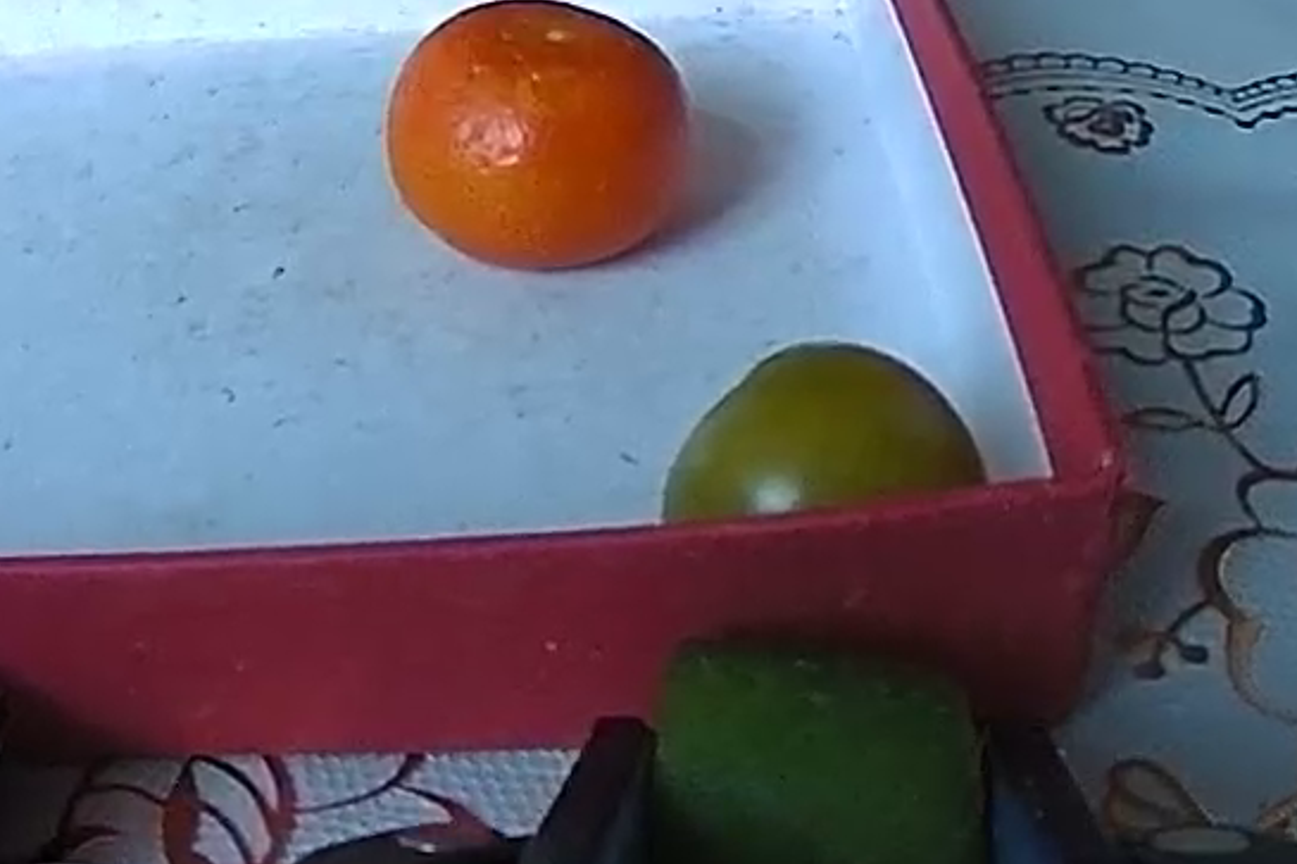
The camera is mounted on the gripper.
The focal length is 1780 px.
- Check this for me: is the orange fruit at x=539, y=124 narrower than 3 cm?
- No.
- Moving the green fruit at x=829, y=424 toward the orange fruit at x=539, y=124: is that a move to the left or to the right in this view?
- Left.
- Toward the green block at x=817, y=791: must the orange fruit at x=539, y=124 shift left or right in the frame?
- Right.
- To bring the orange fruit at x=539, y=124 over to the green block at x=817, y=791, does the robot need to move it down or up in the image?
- Down.
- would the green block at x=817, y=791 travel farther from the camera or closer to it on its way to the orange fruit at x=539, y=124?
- Farther.
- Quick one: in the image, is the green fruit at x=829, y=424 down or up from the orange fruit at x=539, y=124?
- Down.
